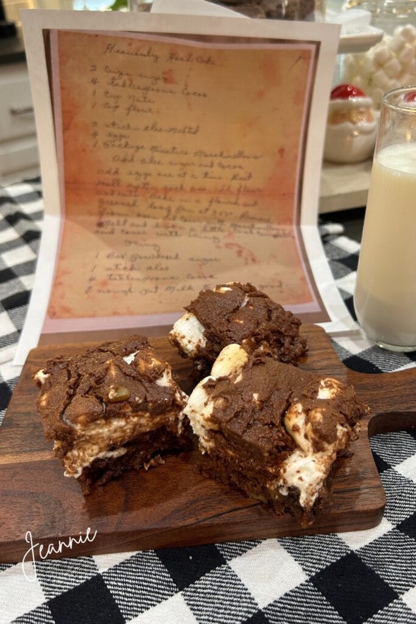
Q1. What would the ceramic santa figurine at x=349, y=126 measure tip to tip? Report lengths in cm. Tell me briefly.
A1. From one end to the other, the ceramic santa figurine at x=349, y=126 is roughly 8.5 cm.

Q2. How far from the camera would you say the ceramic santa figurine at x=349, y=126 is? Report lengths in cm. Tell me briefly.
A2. Along the camera's viewing axis, the ceramic santa figurine at x=349, y=126 is 87.0 cm out.

